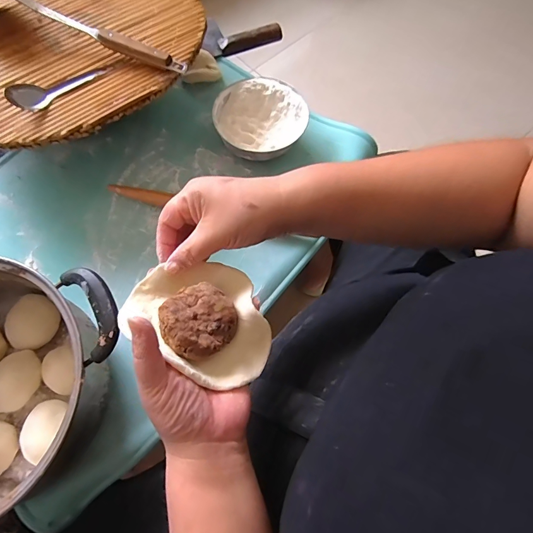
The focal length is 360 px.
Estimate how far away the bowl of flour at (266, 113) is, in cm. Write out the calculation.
Endpoints: (211, 117), (309, 117)
Real size ≈ 15.7 cm
Apparent size = 309 − 211 = 98 px
Depth = focal length × real size / apparent size = 360 × 15.7 / 98 = 57.7 cm
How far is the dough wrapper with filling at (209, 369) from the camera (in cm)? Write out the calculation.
Endpoints: (118, 326), (270, 326)
Real size ≈ 11.8 cm
Apparent size = 270 − 118 = 152 px
Depth = focal length × real size / apparent size = 360 × 11.8 / 152 = 27.9 cm
